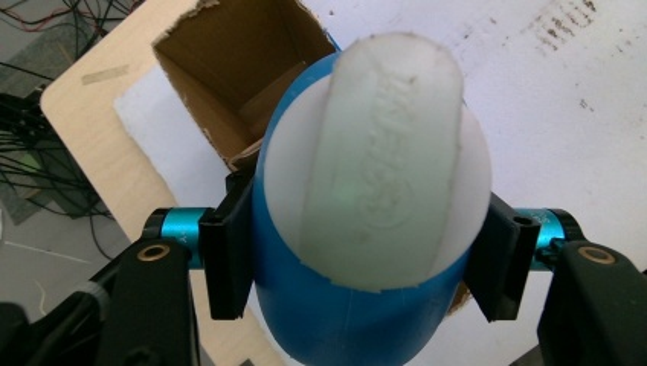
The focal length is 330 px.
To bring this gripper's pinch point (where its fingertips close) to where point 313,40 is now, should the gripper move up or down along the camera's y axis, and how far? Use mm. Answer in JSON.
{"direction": "up", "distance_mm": 112}

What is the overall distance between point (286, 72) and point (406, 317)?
0.331 meters

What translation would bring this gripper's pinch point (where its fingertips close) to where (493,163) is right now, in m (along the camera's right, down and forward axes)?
(0.169, -0.027, 0.233)

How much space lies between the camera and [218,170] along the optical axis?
38.8 centimetres

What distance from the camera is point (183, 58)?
251 mm

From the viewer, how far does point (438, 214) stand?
0.062 m

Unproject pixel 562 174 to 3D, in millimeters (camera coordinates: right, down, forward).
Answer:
(245, -8, 338)

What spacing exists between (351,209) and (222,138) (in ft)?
0.647

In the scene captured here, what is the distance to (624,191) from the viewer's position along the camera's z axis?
1.085 ft

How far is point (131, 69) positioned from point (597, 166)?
548 mm

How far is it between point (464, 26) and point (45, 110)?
21.09 inches

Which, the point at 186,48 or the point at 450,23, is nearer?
the point at 186,48

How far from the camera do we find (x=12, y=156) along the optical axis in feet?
3.709

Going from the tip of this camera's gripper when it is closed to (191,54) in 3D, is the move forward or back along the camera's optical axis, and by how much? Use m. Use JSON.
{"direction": "forward", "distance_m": 0.139}

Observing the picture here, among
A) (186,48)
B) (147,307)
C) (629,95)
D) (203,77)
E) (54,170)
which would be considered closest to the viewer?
(147,307)

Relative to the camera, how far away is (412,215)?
6.2cm

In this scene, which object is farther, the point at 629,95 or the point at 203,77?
the point at 629,95

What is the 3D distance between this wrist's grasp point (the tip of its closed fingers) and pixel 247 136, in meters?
0.252

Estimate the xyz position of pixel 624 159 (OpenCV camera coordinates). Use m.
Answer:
(0.304, -0.024, 0.332)

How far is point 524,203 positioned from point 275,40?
0.297m

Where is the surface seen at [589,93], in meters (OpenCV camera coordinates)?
(0.274, -0.092, 0.338)

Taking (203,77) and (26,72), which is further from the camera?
(26,72)

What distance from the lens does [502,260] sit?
80 mm

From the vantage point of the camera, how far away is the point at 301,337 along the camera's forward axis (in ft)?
0.292

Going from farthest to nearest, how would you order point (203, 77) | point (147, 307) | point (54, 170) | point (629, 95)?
1. point (54, 170)
2. point (629, 95)
3. point (203, 77)
4. point (147, 307)

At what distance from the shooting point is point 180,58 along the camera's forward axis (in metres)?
0.249

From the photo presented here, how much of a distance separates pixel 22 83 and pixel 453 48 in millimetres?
1507
